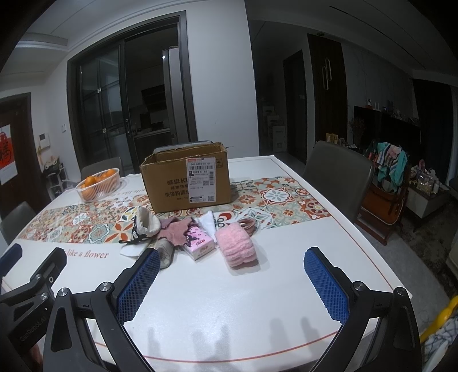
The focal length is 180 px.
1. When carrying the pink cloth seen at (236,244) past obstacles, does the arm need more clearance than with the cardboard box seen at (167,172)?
no
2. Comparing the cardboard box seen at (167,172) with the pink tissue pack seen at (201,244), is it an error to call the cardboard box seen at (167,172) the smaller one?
yes
